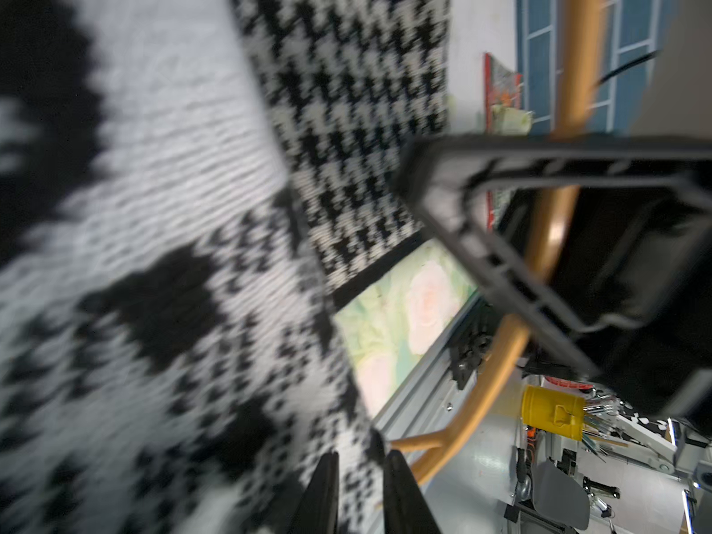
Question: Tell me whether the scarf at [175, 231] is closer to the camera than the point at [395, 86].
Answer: Yes

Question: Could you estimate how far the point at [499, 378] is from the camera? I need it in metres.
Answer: ~0.12 metres

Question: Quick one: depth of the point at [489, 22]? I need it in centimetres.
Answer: ~38 centimetres

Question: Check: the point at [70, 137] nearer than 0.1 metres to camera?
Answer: Yes

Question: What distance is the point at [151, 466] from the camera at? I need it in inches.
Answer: ~3 inches

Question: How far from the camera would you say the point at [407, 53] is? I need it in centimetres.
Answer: ~20 centimetres

